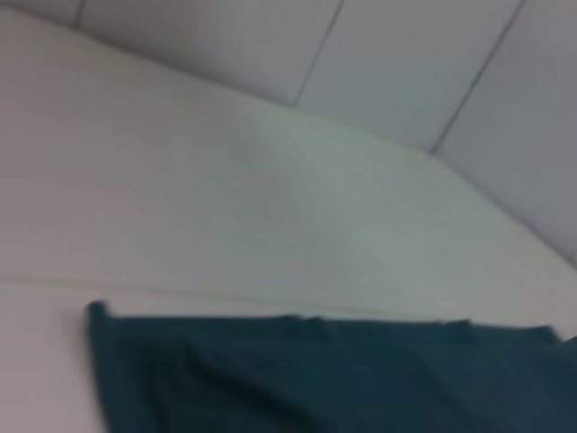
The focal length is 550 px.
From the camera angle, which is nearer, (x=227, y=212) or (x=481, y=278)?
(x=227, y=212)

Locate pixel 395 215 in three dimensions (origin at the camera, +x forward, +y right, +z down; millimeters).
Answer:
(778, 159, -7)

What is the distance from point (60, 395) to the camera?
0.943 ft

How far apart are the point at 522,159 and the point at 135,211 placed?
86.4 cm

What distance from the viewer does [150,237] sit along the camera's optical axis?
0.452 metres

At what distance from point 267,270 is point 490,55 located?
0.915m

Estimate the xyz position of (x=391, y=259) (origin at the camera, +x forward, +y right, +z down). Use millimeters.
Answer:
(636, 126, 45)

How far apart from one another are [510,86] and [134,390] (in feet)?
3.458

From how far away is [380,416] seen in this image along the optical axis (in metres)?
0.376

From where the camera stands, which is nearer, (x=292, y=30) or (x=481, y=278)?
(x=481, y=278)

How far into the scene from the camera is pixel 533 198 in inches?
41.75

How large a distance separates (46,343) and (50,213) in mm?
138

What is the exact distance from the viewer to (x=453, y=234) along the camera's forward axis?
817 millimetres

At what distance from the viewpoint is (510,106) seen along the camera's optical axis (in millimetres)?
1125

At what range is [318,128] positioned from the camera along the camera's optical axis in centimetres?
100.7

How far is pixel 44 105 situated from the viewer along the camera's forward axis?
0.579 m

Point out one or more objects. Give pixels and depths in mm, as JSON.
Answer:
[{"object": "blue shirt", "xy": [343, 379], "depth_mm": 394}]
